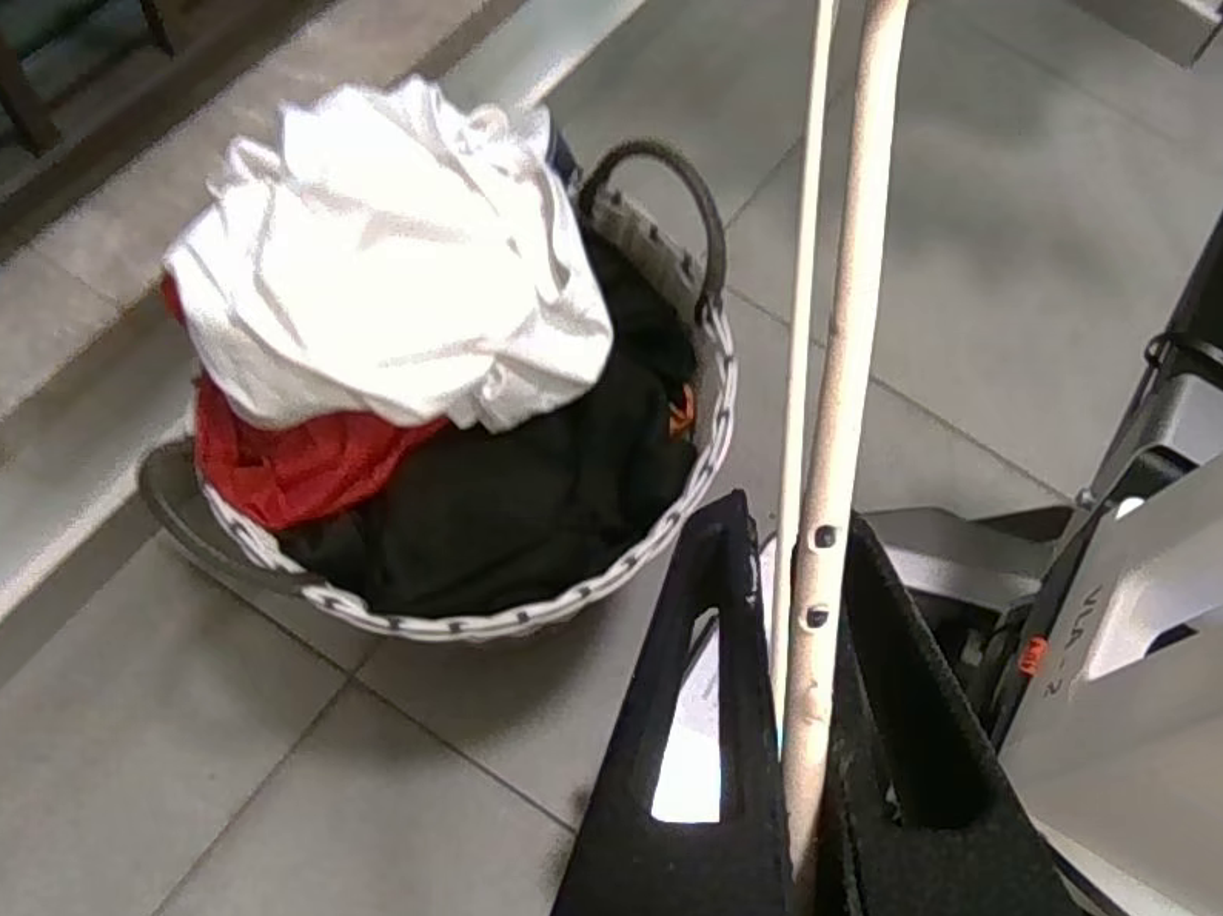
Left/right direction to push the laundry basket @ 686,279 to the white garment @ 384,274: left.
The white garment @ 384,274 is the target; the vertical direction the dark garment @ 507,513 needs to travel in the image is up.
Vertical direction of the dark garment @ 507,513 from the laundry basket @ 686,279 in the frame: down
